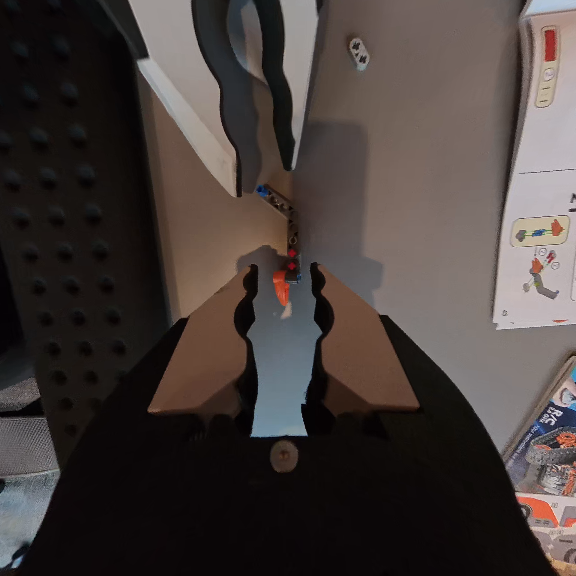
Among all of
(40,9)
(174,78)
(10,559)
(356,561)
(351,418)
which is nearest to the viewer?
(356,561)

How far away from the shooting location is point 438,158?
0.502 ft

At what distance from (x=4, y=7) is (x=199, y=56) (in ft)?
0.462

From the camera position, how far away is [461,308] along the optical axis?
0.170m

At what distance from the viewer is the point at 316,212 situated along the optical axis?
16.3cm

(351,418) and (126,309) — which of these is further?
(126,309)

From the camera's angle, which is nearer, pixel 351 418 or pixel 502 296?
pixel 351 418

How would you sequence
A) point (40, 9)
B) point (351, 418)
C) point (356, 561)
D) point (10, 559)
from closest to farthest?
1. point (356, 561)
2. point (351, 418)
3. point (40, 9)
4. point (10, 559)

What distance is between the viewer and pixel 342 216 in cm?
16.2

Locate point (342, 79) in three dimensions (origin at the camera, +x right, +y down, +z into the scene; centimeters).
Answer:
(3.3, -12.7, 14.7)

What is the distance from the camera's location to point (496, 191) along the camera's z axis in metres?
0.155

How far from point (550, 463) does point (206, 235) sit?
0.312 m

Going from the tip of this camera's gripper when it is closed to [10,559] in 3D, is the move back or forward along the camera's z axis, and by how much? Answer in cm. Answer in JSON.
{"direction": "forward", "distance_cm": 101.5}

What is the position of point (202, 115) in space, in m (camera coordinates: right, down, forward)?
(-0.035, -0.071, 0.099)

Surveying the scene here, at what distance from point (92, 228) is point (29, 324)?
0.083m

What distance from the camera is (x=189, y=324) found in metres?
0.090

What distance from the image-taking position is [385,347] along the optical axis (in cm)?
8.1

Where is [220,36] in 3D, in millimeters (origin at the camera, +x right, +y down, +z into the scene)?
(-41, -151, 145)

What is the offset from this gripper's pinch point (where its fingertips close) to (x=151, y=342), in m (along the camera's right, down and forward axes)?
(-0.093, 0.051, 0.014)

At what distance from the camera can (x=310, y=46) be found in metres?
0.108

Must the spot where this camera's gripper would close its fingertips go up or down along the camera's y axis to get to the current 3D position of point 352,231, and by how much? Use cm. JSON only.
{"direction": "up", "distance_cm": 2.5}

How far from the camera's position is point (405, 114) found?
0.149m

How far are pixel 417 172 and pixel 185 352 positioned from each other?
16.9 centimetres

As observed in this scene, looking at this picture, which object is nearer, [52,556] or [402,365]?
[52,556]

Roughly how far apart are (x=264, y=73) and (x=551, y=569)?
17.8cm

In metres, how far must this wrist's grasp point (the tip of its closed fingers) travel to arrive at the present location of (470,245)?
0.125

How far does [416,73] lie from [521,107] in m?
0.063
